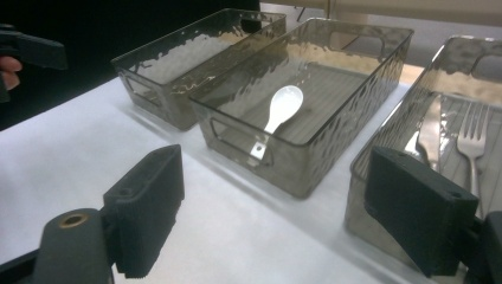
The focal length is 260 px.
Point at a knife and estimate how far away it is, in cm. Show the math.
Position in the image: (429, 135)
Endpoints: (419, 133), (439, 133)
Span in pixels = 439 - 419 = 20 px
Actual span: about 2.1 cm
Distance from the camera = focal length * actual span / span in pixels = 260 * 2.1 / 20 = 27.3 cm
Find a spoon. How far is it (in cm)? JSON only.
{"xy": [287, 103], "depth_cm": 34.4}
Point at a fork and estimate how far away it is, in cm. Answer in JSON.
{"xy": [471, 139], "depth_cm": 28.0}
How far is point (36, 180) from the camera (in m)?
0.332
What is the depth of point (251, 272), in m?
0.212
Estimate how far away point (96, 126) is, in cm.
40.5
